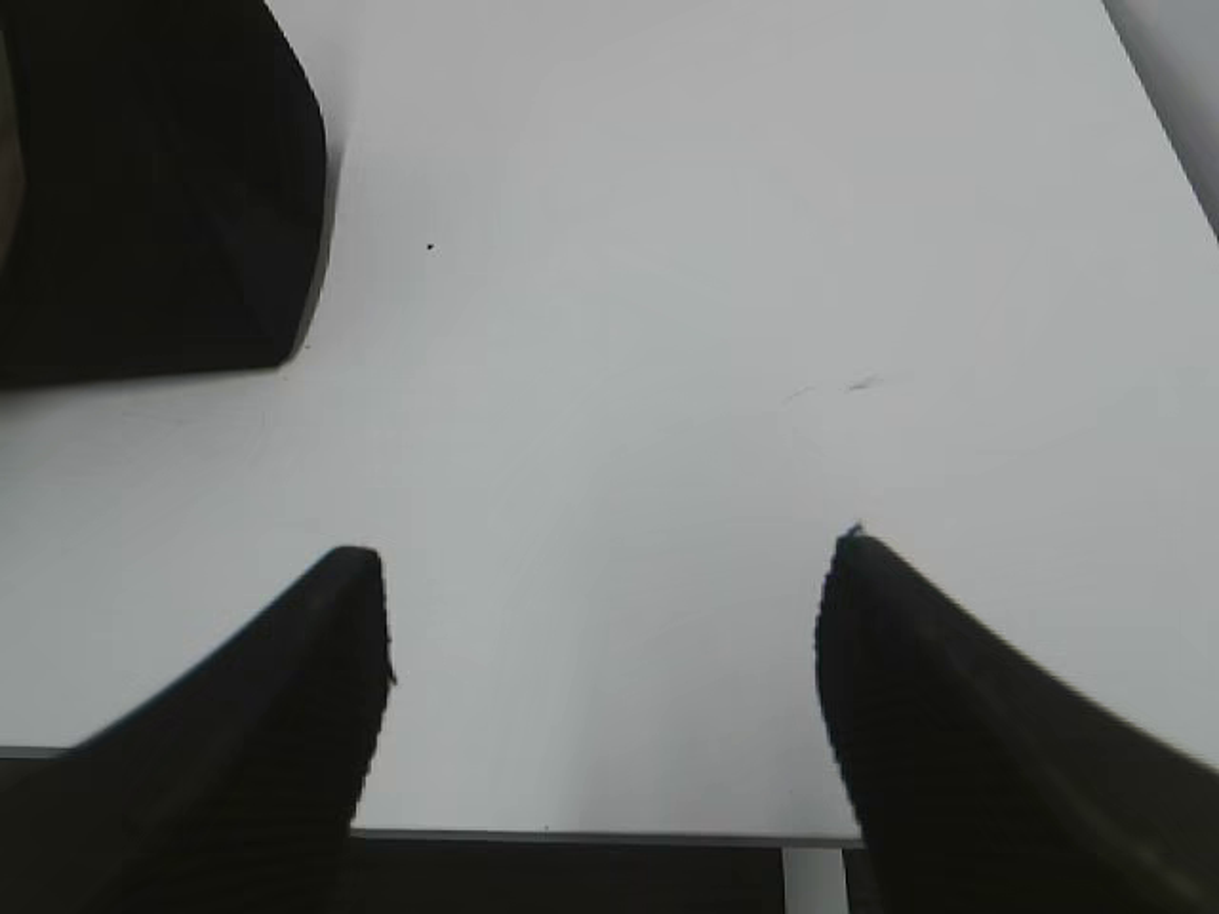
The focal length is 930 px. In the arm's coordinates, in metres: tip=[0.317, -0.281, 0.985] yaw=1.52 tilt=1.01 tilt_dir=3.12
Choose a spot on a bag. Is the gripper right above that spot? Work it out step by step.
Bag: at (153, 189)
Where the gripper would land: (628, 865)
Error right in the picture ≈ -0.162 m
Error up in the picture ≈ 0.214 m
Picture right, in the arm's axes = (cos(yaw), sin(yaw)) = (cos(1.52), sin(1.52)) = (0.051, 0.999)
Picture up, in the arm's axes = (-sin(yaw), cos(yaw)) = (-0.999, 0.051)
Move = error right * picture right + error up * picture up = -0.162 * (0.051, 0.999) + 0.214 * (-0.999, 0.051) = (-0.222, -0.151) m
Target = tip + move = (0.317, -0.281) + (-0.222, -0.151) = (0.095, -0.432) m
Length of the move = sqrt((-0.222)^2 + (-0.151)^2) = 0.268 m
Lined up (within 0.02 m)? 0.268 >= 0.02, so no
